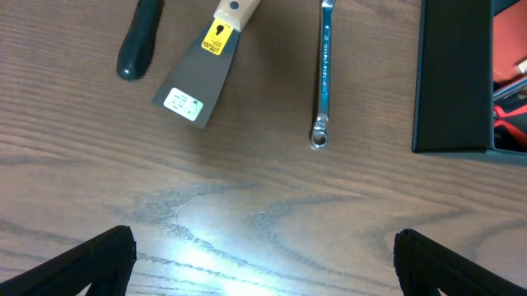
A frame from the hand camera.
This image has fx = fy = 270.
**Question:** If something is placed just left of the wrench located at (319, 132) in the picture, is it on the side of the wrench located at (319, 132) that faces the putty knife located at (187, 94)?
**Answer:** yes

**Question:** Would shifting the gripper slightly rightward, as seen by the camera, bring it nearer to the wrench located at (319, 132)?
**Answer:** yes

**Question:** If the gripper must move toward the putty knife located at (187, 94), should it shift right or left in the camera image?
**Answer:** left

